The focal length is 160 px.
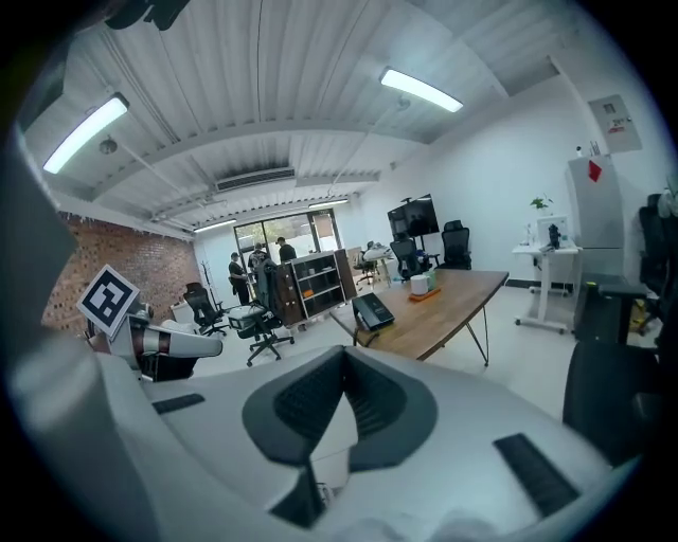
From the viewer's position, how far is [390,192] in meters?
3.506

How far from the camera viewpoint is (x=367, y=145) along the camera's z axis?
94.15 inches

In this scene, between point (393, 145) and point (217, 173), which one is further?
point (393, 145)

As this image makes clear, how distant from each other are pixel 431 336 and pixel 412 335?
63mm

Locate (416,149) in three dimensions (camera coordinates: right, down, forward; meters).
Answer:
(1.474, -2.329, 2.492)

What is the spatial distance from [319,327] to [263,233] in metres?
3.502

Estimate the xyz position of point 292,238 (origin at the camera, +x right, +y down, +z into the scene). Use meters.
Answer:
(-1.429, -0.931, 4.615)

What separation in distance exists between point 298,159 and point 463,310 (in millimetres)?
3119

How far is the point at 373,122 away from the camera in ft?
5.962

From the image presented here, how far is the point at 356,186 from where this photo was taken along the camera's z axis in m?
4.262

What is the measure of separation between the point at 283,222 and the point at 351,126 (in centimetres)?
336.0

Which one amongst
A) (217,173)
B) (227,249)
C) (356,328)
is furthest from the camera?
(227,249)

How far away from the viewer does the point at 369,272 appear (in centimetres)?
435.8

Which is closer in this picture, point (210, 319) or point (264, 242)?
point (210, 319)

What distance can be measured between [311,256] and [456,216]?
2392 mm

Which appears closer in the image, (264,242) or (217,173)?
(217,173)

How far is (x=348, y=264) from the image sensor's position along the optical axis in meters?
2.635

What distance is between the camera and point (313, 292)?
233.4 centimetres

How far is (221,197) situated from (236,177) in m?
0.549

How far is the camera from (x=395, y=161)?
3.081 metres

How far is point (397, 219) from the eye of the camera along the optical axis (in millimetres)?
3072

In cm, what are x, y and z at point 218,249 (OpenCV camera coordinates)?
(-354.6, -59.7, 396.9)

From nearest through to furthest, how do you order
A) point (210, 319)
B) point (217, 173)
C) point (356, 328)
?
point (356, 328) < point (217, 173) < point (210, 319)
